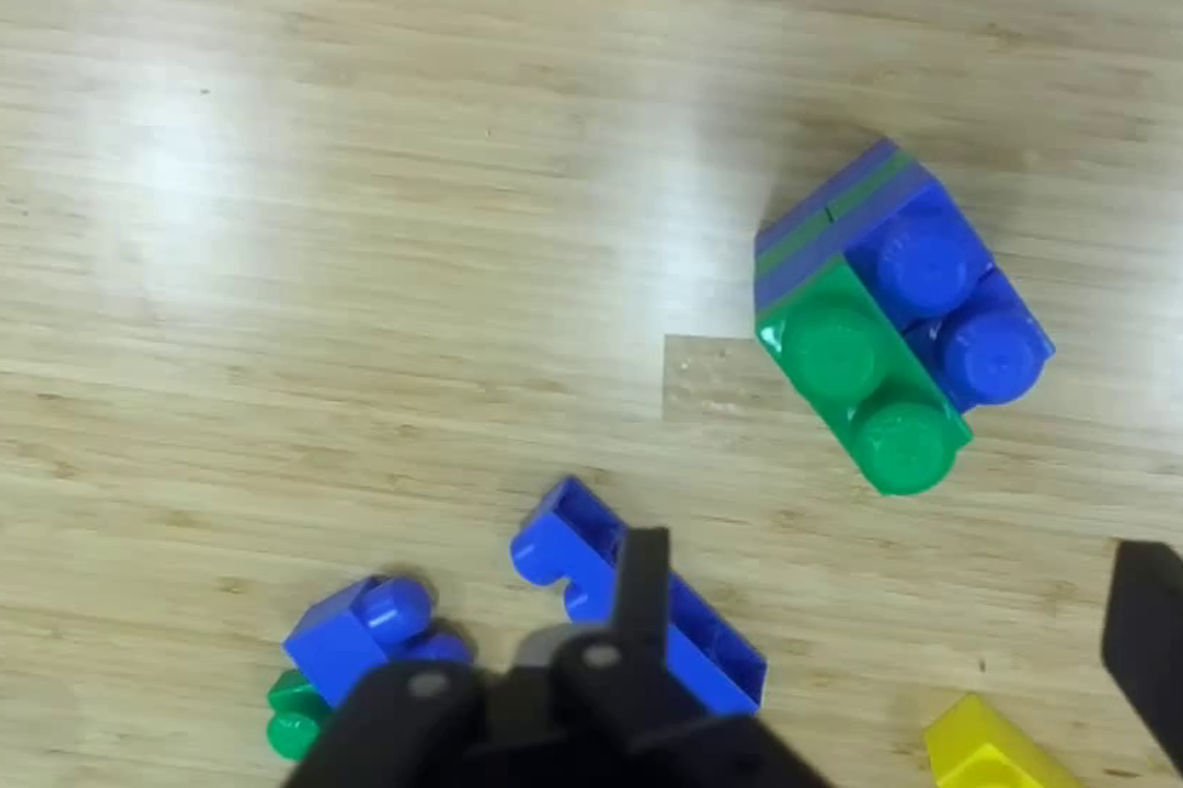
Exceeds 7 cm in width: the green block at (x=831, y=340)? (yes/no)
no
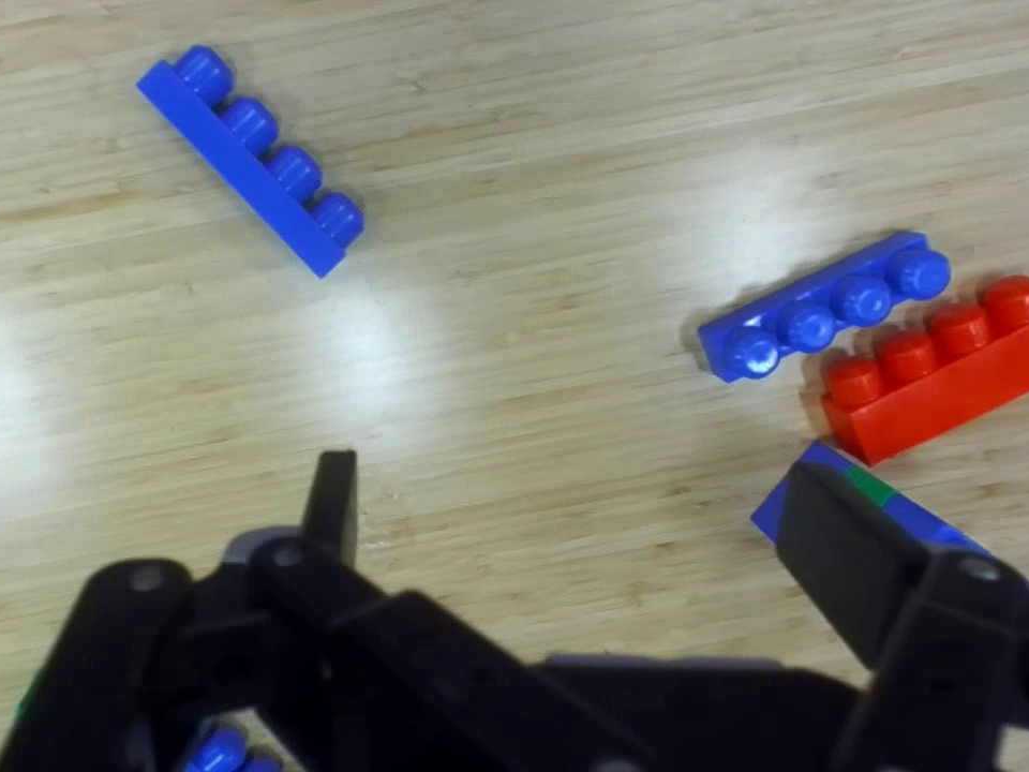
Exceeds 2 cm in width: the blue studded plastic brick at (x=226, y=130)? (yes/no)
yes
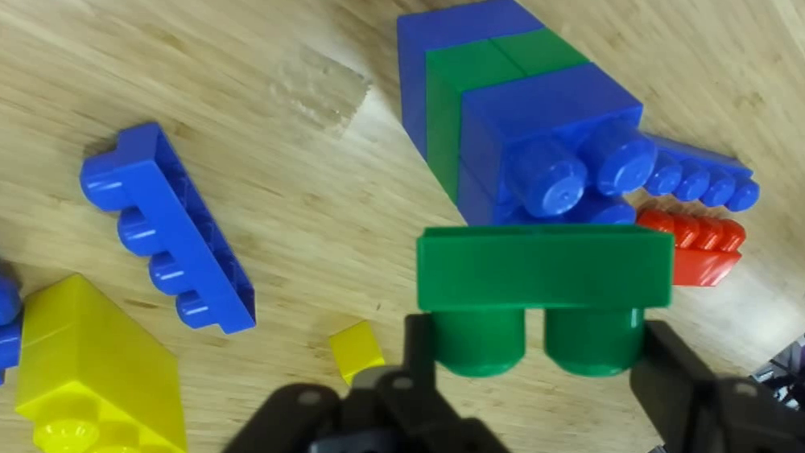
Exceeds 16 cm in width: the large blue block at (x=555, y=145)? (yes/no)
no
